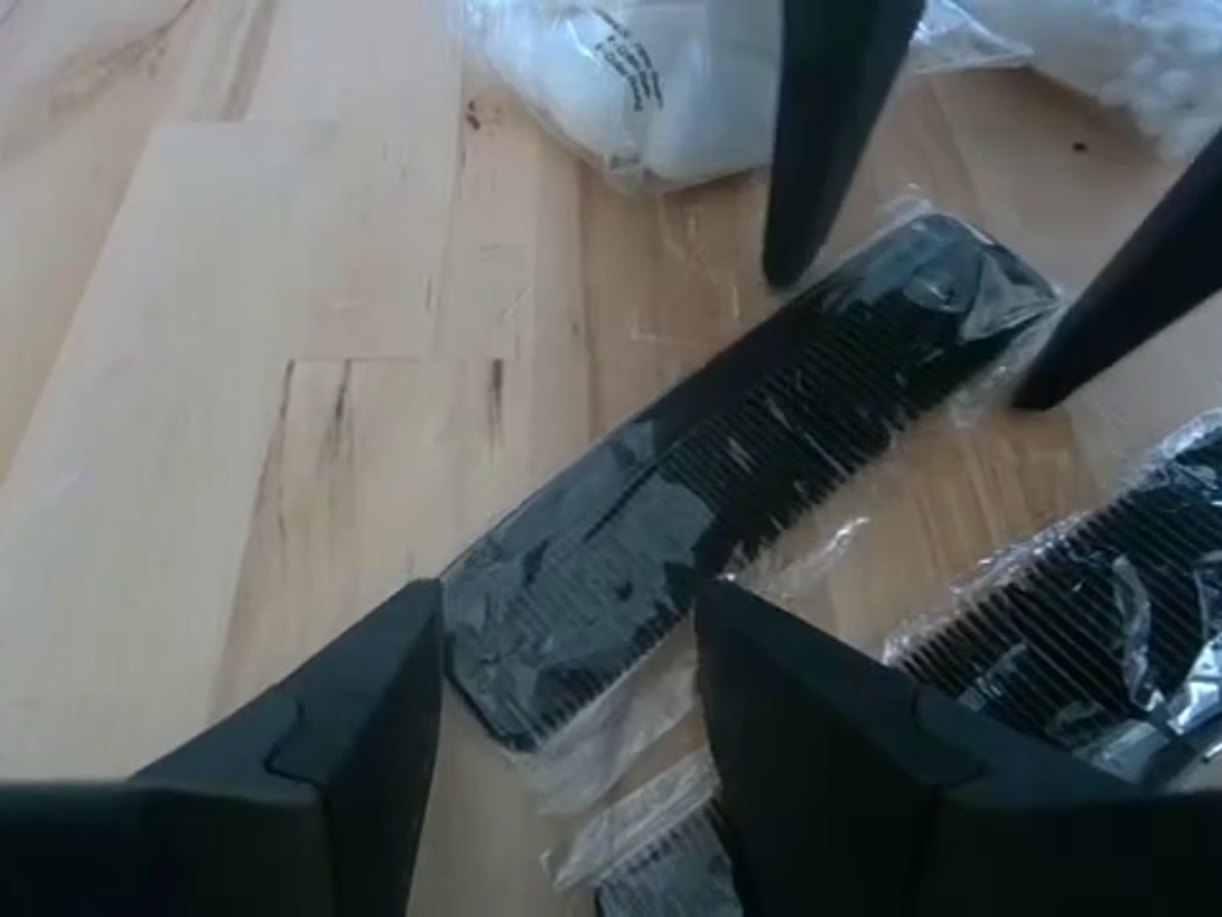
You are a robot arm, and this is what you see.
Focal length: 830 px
How wide is the comb from the gripper's point of view in centimetres? Just the number. -> 3.0
The comb is how far from the camera in centimetres? Just the number. -> 13.3
